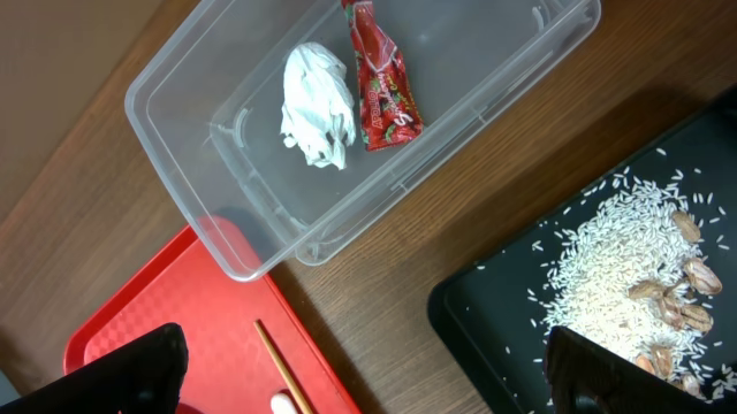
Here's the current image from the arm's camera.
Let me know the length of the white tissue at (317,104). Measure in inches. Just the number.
4.0

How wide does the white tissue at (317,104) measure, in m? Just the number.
0.061

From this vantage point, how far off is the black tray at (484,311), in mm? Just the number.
305

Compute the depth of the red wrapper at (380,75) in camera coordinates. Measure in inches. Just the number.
12.4

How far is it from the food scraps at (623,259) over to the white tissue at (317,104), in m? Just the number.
0.268

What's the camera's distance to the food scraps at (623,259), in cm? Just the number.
27.5

